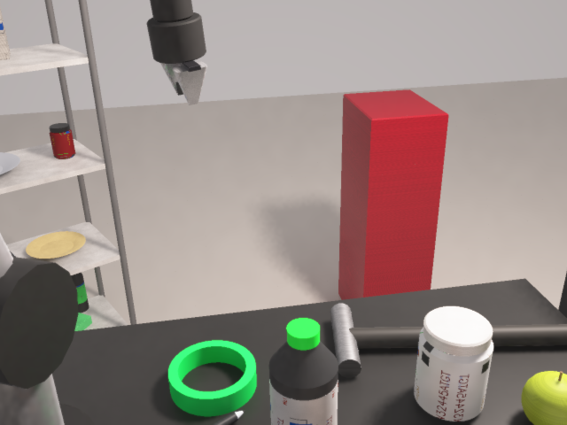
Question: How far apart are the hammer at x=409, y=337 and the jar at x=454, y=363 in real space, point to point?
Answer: 132 millimeters

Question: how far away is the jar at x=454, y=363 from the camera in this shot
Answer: 567 millimeters

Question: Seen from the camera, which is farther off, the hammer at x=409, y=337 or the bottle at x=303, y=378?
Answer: The hammer

